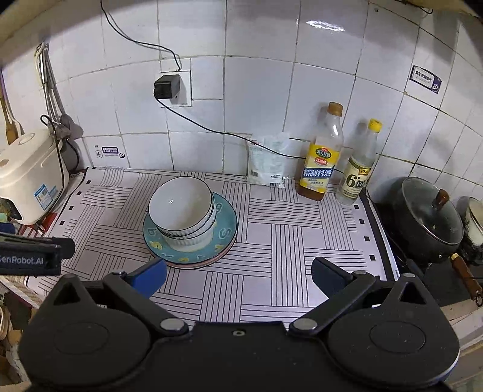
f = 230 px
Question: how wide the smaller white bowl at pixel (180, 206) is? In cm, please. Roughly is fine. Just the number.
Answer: 11

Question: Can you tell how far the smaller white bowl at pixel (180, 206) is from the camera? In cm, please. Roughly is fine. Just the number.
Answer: 40

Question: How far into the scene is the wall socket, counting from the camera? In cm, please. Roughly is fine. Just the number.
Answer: 48

